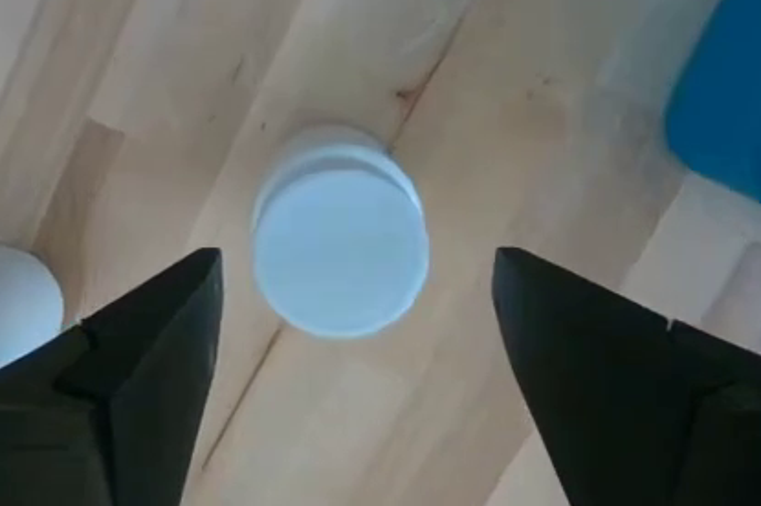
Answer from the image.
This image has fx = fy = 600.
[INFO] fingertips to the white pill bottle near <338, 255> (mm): 8
